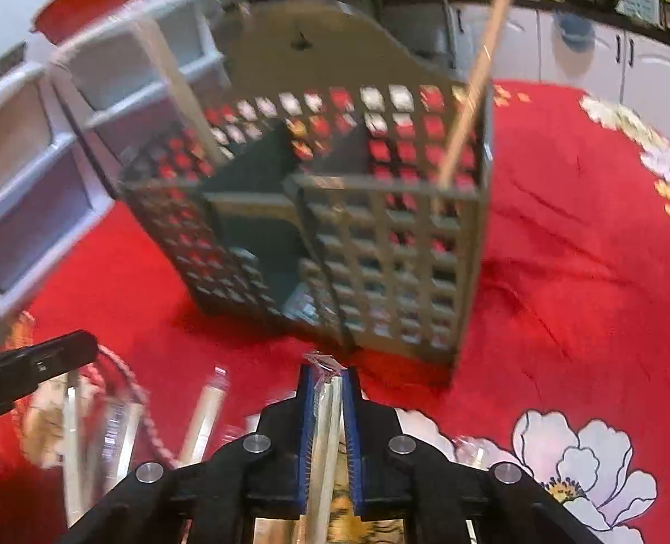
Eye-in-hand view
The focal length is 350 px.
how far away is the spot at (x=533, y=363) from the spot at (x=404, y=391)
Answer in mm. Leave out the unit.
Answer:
69
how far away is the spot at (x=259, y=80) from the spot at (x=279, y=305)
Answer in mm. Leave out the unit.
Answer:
124
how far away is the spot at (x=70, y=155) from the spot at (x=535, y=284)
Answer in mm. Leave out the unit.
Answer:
725
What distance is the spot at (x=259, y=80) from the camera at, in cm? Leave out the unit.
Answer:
16.1
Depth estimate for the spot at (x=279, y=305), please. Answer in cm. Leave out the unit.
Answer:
18.6
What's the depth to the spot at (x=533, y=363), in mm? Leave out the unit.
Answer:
150
